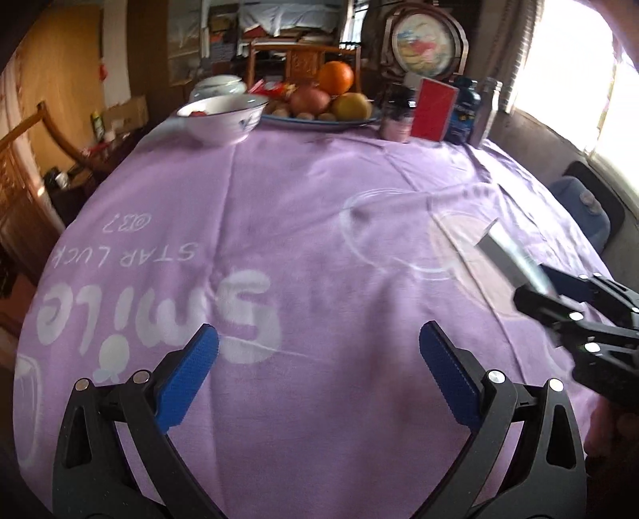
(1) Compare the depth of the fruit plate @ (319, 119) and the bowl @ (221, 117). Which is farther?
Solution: Farther: the fruit plate
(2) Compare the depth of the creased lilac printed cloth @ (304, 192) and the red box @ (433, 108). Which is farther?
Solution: Farther: the red box
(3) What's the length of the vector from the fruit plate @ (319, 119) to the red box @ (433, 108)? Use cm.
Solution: About 25.3 cm.
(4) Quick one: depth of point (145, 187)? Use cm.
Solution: Depth: 25.4 cm.
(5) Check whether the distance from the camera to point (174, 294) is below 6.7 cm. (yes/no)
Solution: No
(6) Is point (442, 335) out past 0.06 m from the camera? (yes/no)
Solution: Yes
